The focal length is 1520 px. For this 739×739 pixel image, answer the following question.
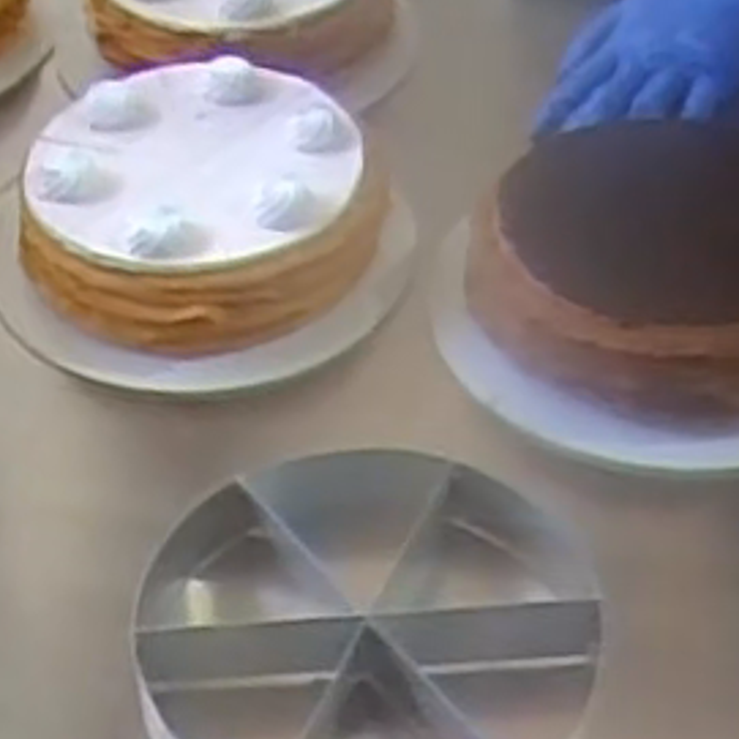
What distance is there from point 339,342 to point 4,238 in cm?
17.8

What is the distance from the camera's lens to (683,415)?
0.667 metres

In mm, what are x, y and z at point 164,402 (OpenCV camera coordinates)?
(-95, 15, 705)

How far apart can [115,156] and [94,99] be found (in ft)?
0.120

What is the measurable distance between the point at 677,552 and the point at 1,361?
1.077 feet

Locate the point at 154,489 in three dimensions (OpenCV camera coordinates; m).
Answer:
(-0.096, 0.054, 0.674)

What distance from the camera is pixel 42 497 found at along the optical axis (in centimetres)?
66.6

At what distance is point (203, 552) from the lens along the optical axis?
2.007 ft

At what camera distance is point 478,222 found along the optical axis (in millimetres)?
721

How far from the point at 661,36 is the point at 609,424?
30.7cm

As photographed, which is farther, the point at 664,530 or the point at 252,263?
the point at 252,263

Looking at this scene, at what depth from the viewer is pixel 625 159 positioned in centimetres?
73.0

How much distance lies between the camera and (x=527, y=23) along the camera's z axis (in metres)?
0.984

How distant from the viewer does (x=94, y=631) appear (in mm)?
620

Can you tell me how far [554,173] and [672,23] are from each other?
221mm

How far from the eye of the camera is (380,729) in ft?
1.875

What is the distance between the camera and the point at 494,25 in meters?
0.984

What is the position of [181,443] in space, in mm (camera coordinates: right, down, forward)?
(-87, 34, 697)

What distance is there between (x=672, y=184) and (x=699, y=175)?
0.058 ft
